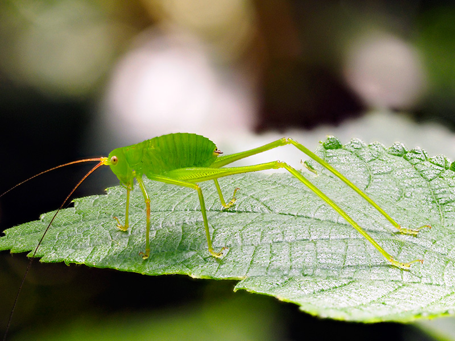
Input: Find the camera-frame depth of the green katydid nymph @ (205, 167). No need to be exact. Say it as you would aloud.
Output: Thirty-six millimetres
